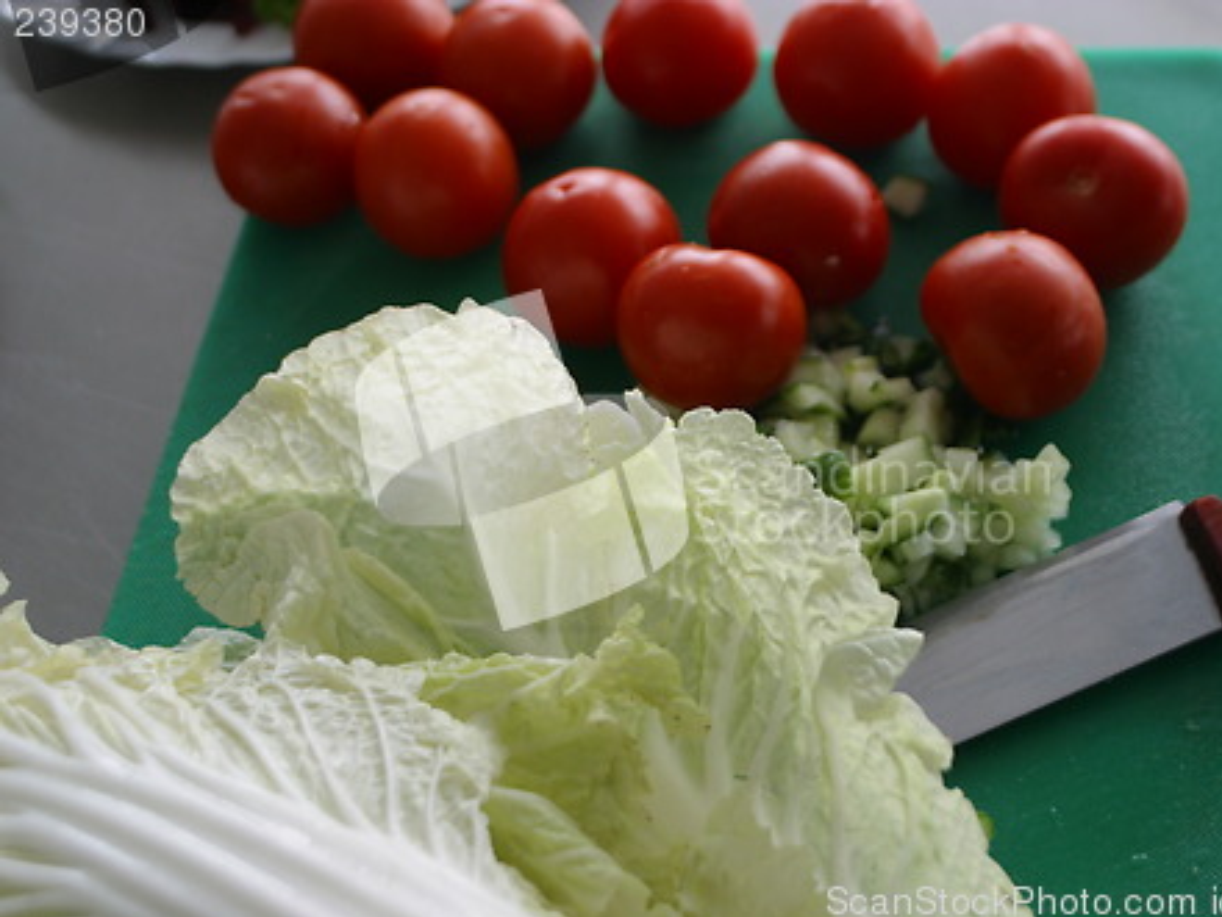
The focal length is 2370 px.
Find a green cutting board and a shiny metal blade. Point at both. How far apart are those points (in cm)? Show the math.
Green cutting board: at (1131, 443), depth ≈ 65.8 cm
Shiny metal blade: at (1062, 626), depth ≈ 60.0 cm
Gap in the image plane ≈ 5.5 cm
Depth gap = 65.8 - 60.0 = 5.8 cm
Distance = √(gap in the image plane² + depth gap²) = √(5.5² + 5.8²) = 8.0 cm
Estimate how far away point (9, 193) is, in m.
0.799
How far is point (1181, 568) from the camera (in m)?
0.601
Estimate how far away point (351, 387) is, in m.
0.538
